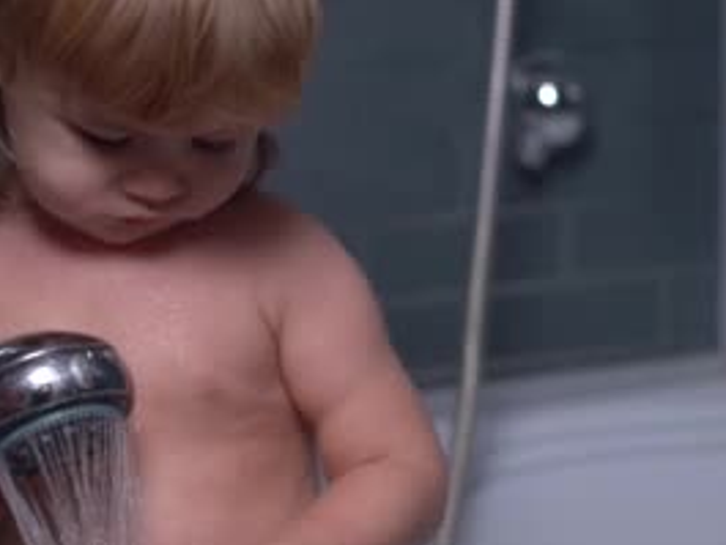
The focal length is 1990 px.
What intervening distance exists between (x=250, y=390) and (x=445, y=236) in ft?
1.85

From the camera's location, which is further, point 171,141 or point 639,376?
point 639,376

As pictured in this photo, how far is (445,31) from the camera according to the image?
1546 mm

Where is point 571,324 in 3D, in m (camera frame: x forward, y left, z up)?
(1.64, -0.17, -0.04)

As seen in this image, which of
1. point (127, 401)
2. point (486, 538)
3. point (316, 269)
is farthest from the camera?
point (486, 538)

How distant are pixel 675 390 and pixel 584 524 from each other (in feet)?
0.58

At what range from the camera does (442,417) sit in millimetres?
1490

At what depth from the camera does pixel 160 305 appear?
3.35ft

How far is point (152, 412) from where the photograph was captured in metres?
1.01

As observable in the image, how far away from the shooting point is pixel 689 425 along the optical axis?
1.53 meters

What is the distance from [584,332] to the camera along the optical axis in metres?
1.64

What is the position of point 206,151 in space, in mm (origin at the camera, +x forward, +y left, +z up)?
(957, 75, 58)

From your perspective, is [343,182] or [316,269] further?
[343,182]

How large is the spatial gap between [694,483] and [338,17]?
1.43ft

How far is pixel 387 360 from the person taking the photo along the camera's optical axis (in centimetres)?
105

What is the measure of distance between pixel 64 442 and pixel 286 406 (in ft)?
0.69

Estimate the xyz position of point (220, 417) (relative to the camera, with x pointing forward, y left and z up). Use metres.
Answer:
(1.02, 0.07, -0.07)

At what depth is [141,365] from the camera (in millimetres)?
1015

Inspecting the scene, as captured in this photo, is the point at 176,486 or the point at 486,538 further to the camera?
the point at 486,538

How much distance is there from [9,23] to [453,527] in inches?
22.3

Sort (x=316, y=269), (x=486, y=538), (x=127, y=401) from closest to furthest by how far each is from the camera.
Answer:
(x=127, y=401) < (x=316, y=269) < (x=486, y=538)

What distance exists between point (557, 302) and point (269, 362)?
0.63 m

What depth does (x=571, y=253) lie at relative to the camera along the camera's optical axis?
1.63 meters
